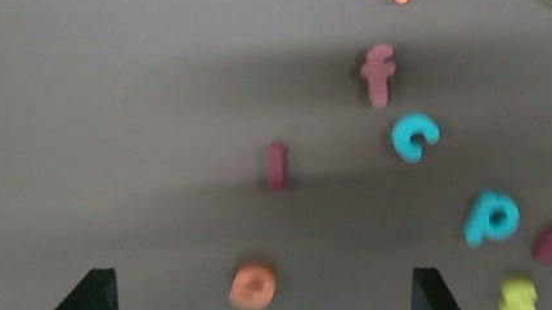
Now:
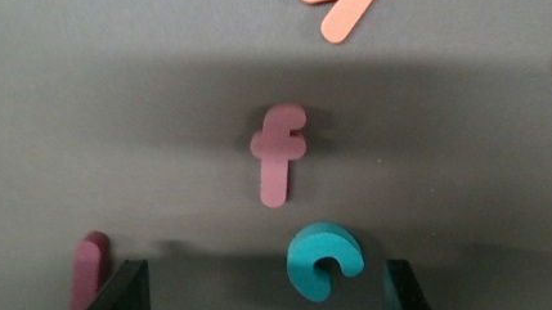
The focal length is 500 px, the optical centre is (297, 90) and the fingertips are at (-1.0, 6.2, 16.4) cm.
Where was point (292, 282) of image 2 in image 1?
[398, 152]
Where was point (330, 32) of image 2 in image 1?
out of view
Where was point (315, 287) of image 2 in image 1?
[412, 153]
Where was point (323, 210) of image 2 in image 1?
[410, 106]
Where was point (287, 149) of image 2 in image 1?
[384, 71]
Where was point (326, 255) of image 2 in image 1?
[416, 132]
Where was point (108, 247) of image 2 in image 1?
[286, 149]
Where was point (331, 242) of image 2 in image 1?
[418, 123]
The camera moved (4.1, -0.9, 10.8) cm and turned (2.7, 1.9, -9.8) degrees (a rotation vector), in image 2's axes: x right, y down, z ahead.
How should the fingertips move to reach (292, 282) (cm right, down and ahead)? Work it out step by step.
In image 1: (398, 152)
Lens distortion: small
Corrected for the turn = (398, 152) rotated by (-2.7, -1.9, 9.8) degrees = (368, 191)
Disparity in y = 191 - 282 = -91 px
Pixels from centre = 191 - 90 = 101 px
Depth = (focal length * move down - pixels from centre * move ahead) / disparity = (500 * (-0.9) - 101 * 10.8) / (-91) = (-450 - 1090.8) / (-91) = -1540.8 / (-91) = 16.9 cm
Right of the camera = (x - centre x) * depth / focal length = (292 - 297) * 16.9 / 500 = -0.2 cm
Down from the camera = (y - centre y) * depth / focal length = (282 - 90) * 16.9 / 500 = 6.5 cm
Offset = (right, down, depth) - fingertips = (-0.2, 6.5, 16.9) - (-1.0, 6.2, 16.4) = (0.8, 0.3, 0.5) cm
Between the fingers? yes
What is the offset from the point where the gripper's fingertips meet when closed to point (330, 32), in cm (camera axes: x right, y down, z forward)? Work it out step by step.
In image 1: out of view, so can't triangulate
Depth by eye: about 15.1 cm
Right of the camera = (x - centre x) * depth / focal length = (330 - 297) * 15.1 / 500 = 1.0 cm
Down from the camera = (y - centre y) * depth / focal length = (32 - 90) * 15.1 / 500 = -1.8 cm
Offset = (right, down, depth) - fingertips = (1.0, -1.8, 15.1) - (-1.0, 6.2, 16.4) = (2.0, -8.0, -1.3) cm
Between the fingers? no
